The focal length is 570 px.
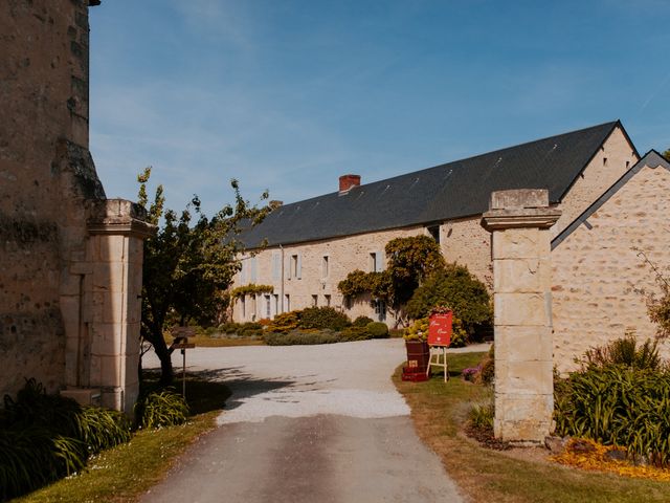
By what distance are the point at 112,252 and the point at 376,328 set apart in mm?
18320

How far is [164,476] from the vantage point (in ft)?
19.9

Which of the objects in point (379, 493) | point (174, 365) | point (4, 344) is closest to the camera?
point (379, 493)

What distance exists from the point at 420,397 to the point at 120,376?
546cm

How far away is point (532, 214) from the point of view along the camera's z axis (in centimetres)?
712

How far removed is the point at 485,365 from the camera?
467 inches

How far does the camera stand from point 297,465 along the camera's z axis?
6434mm

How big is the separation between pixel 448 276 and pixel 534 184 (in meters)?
4.91

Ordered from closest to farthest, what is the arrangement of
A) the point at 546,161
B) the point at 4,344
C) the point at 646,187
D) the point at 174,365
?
the point at 4,344 < the point at 646,187 < the point at 174,365 < the point at 546,161

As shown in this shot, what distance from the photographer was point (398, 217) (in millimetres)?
27484

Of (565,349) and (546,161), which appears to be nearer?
(565,349)

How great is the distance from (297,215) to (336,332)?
12482 mm

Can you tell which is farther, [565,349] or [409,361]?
[409,361]

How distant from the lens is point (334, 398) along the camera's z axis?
1084cm

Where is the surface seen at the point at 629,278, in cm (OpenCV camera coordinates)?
(525, 48, 1020)

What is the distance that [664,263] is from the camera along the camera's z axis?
10.1 m

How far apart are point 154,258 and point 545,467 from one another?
22.6ft

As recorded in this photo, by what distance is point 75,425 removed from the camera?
22.5 feet

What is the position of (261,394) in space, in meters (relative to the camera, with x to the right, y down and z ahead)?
(-1.48, 2.87, 11.49)

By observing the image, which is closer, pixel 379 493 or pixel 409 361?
pixel 379 493

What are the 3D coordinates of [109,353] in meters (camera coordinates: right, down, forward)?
(-3.02, 1.36, 7.66)

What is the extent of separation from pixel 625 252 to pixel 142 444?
859 centimetres

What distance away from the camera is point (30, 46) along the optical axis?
24.1ft
